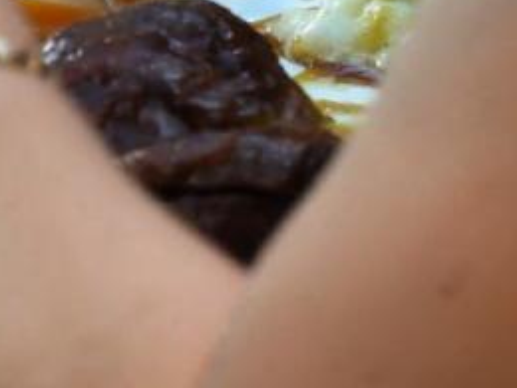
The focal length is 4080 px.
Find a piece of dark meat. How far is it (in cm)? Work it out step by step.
Location: (197, 114)
Edge pixels: (82, 22), (297, 199)
Span in the image = √((297 - 82)² + (199 - 22)²) = 278 px
Physical span ≈ 5.4 cm
Distance from the camera = focal length × physical span / span in the image = 4080 × 5.4 / 278 = 79.3 cm
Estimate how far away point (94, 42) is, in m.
0.815
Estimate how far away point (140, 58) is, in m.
0.806
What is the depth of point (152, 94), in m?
0.798
